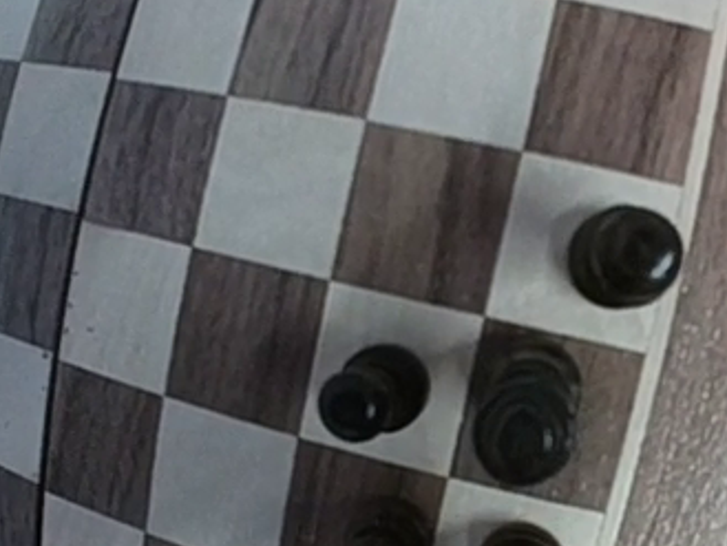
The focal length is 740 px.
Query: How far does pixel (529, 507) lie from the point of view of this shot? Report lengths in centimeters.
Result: 12.9 centimeters.
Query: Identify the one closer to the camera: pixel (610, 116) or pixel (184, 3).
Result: Pixel (610, 116).
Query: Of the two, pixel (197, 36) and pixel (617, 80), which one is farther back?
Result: Pixel (197, 36).
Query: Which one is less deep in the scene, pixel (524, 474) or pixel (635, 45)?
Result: Pixel (524, 474).
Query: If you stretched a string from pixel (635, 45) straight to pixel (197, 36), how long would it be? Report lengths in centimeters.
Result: 8.7 centimeters.
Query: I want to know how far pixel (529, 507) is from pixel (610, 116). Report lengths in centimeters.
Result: 7.3 centimeters.
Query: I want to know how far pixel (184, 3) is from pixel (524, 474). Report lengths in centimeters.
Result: 11.8 centimeters.
